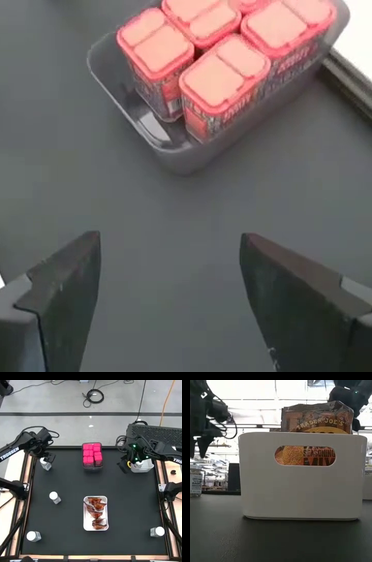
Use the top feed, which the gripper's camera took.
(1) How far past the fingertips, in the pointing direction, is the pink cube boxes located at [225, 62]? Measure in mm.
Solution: roughly 189 millimeters
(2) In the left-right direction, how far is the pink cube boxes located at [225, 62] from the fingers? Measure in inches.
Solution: 2.2 inches to the right
